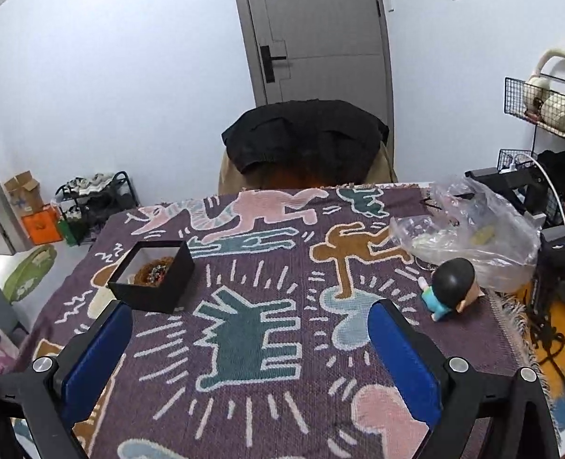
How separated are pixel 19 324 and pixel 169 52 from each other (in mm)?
1961

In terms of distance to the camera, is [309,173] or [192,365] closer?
[192,365]

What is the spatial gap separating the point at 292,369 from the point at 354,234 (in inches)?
11.33

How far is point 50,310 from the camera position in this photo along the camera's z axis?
403mm

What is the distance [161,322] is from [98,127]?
6.310 feet

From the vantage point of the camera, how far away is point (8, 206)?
5.964 ft

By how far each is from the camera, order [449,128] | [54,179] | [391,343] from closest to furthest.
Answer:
[391,343] < [449,128] < [54,179]

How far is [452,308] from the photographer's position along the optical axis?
31.2 centimetres

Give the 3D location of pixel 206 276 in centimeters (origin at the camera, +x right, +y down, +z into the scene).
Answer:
(-12.8, 8.1, 48.2)

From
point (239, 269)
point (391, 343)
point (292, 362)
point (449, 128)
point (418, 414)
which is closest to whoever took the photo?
point (418, 414)

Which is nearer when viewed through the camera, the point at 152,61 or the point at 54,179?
the point at 152,61

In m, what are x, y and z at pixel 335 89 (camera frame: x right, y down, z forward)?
(0.347, -0.867, 1.650)

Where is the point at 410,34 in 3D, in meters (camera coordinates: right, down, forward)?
(0.700, -0.993, 1.152)

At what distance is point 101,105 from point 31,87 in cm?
74.1

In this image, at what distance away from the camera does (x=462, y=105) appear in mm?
925

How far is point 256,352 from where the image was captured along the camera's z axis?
0.347m

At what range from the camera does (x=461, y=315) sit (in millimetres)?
341

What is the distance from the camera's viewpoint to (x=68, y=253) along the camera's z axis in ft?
6.311

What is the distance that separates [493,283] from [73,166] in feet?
8.313

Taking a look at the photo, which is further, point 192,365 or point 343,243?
point 343,243

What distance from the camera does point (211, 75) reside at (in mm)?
1576

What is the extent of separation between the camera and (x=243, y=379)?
315 mm

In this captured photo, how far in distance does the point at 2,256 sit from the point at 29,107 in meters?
1.674
